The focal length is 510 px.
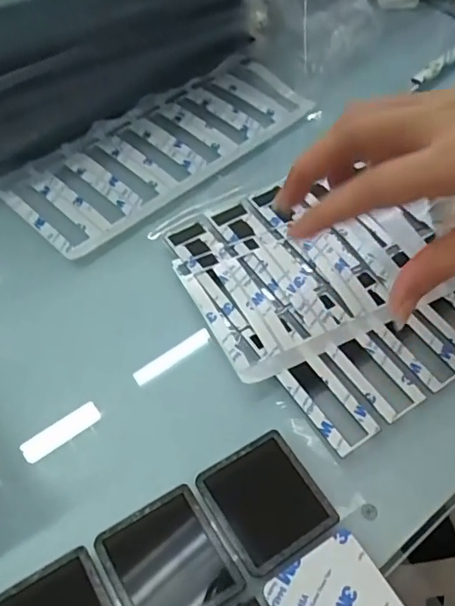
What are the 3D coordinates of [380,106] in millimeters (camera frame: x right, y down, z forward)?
(70, -89, 241)

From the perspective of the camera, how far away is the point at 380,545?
231mm

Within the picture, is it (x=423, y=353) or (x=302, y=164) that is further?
(x=423, y=353)

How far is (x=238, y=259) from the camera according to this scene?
0.326 m

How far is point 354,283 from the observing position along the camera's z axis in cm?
31.2

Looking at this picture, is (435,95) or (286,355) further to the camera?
(286,355)

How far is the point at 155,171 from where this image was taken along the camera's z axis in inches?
14.76

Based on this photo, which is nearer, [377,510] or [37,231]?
[377,510]

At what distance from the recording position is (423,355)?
0.931ft

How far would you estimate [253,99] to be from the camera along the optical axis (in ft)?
1.411

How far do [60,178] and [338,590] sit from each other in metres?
0.313

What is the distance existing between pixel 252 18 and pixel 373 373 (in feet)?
1.078

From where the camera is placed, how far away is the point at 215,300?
308 millimetres

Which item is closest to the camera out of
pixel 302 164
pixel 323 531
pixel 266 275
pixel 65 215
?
pixel 323 531

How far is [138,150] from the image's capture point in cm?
39.0

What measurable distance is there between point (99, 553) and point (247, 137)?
11.98 inches

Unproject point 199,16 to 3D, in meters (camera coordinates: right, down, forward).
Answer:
(-0.020, -0.212, 0.411)

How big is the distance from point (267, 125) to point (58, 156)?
156mm

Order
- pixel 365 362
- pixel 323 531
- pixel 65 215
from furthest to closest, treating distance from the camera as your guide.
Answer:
pixel 65 215 → pixel 365 362 → pixel 323 531

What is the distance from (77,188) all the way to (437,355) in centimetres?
25.9

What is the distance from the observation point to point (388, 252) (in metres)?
0.332

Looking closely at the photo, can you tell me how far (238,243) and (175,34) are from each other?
0.606 feet

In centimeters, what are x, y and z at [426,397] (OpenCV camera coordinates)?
(10.8, 5.1, 26.7)
